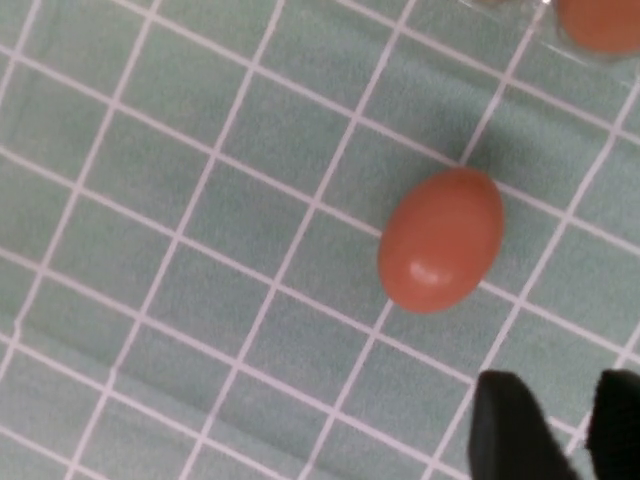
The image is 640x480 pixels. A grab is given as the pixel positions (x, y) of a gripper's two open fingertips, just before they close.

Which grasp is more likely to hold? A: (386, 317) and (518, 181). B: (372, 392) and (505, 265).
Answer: A

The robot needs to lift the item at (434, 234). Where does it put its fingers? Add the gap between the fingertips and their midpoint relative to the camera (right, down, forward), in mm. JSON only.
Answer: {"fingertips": [[368, 195], [502, 276]], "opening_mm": 63, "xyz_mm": [47, -7, 245]}

